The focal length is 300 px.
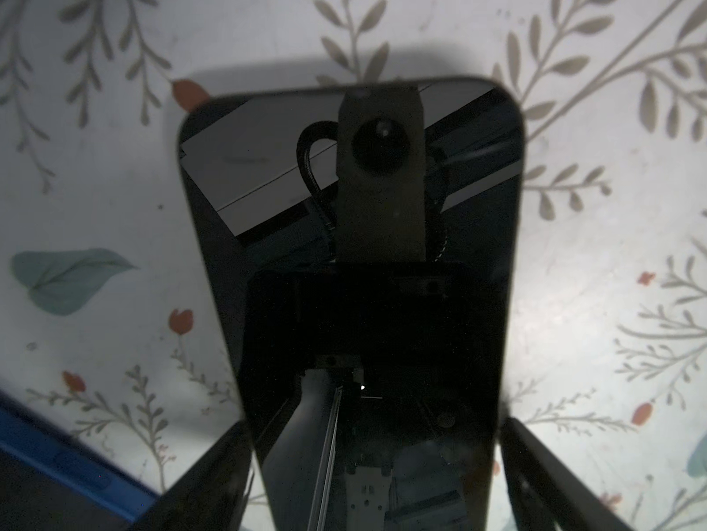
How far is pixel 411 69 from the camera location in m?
0.064

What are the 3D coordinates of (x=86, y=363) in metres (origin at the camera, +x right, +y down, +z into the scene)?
(-0.079, 0.027, 0.094)

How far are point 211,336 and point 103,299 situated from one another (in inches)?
1.19

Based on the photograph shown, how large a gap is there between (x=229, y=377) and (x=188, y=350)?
14mm

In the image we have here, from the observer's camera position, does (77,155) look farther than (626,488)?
No

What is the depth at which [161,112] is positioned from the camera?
0.070 meters

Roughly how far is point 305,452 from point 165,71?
0.105 meters

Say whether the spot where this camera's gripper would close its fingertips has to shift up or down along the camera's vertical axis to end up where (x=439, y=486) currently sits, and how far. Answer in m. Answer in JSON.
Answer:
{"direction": "down", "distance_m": 0.021}

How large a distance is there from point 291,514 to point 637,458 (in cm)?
12.2

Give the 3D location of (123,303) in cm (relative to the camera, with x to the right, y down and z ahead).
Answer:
(-6.3, 1.0, 8.7)

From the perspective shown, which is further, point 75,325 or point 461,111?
point 75,325

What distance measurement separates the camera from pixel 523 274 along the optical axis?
7.6 cm

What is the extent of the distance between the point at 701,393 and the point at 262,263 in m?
0.136

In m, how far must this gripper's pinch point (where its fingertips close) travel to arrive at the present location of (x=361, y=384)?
0.019

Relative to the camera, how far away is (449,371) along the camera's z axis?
0.282 ft

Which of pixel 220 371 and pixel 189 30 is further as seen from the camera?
pixel 220 371

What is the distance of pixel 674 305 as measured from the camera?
0.076m

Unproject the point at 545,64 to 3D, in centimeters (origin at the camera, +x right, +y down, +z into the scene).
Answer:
(4.2, -4.1, 6.1)

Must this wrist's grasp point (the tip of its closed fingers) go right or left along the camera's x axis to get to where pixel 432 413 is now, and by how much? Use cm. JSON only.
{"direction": "right", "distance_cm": 1.8}

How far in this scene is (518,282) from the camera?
0.254 ft

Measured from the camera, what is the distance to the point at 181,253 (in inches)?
3.19

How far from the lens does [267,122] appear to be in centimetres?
6.9

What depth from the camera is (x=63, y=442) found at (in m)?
0.104

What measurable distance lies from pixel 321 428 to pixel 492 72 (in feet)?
0.334

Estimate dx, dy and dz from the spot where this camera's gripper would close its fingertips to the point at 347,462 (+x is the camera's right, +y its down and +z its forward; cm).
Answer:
(-0.8, 1.1, 0.4)
